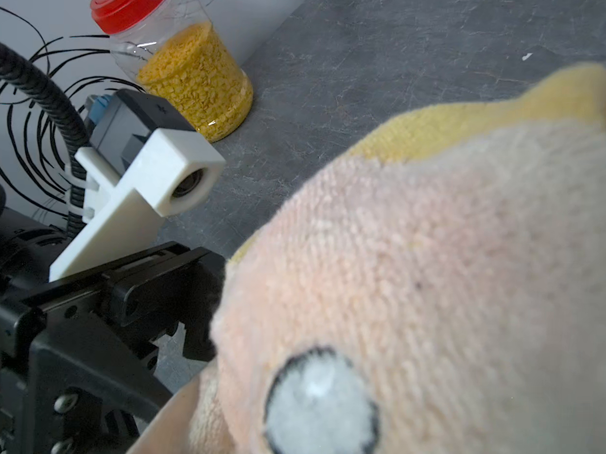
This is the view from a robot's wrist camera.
Q: Hey, which is nearer the camera, point (387, 106) or point (10, 424)?
A: Point (10, 424).
Q: i need the depth for point (452, 43)
A: About 41.4 centimeters.
Q: depth of point (88, 439)
A: About 14.3 centimeters.
Q: Judge whether point (367, 143) lies more than 10 centimeters away from the camera. Yes or no?
A: No.
Q: What is the depth value of point (542, 45)?
A: About 35.6 centimeters.
Q: What's the depth to point (382, 176)?
A: About 6.5 centimeters.
